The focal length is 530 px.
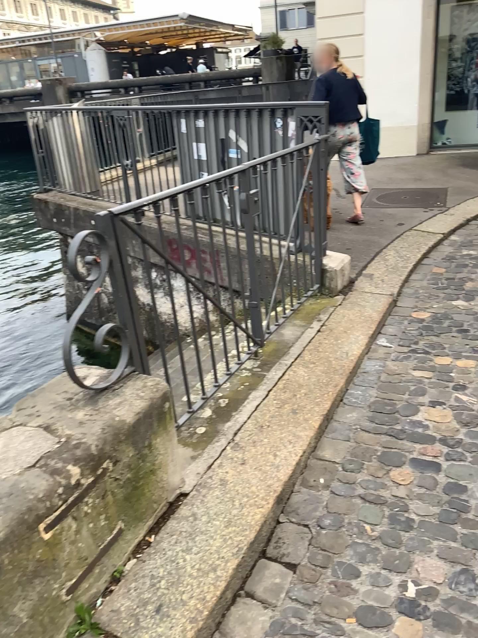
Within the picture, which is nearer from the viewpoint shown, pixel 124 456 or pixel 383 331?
pixel 124 456

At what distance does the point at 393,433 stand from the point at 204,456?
82 centimetres

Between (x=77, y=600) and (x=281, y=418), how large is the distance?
3.77 ft

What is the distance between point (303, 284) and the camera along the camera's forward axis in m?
3.83

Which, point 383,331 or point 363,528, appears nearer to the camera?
point 363,528

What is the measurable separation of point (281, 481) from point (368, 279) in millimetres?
2177

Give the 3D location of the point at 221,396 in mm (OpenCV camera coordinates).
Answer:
(-80, 411, 2590)

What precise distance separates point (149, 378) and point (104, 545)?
1.83 ft

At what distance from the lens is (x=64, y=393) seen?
1819mm

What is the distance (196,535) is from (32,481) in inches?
24.9

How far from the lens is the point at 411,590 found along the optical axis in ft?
5.29

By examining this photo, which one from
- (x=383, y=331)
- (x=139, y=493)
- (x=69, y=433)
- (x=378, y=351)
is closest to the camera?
(x=69, y=433)

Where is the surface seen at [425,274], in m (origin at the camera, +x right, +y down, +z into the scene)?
(1.40, -0.28, 3.94)

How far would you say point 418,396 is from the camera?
254 centimetres

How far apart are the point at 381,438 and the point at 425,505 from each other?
1.31 feet

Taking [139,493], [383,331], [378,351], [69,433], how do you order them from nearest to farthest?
[69,433], [139,493], [378,351], [383,331]

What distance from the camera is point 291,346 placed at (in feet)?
9.64

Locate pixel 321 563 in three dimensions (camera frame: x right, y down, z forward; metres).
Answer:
(0.27, 0.82, 1.74)

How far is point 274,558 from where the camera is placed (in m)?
1.77

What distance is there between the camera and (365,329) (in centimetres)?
314

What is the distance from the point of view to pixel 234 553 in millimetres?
1736

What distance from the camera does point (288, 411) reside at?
7.99 ft
